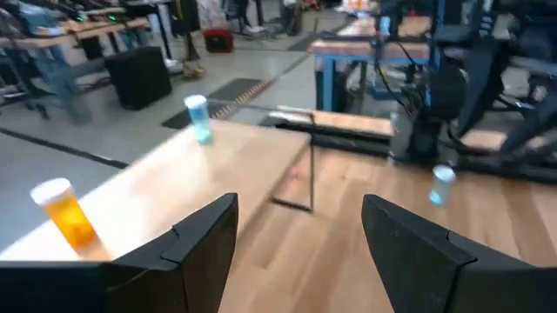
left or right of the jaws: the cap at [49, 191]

The cap at [49, 191]? left.

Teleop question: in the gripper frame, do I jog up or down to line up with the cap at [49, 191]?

Shift down.

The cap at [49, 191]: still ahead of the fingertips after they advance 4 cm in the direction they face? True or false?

true

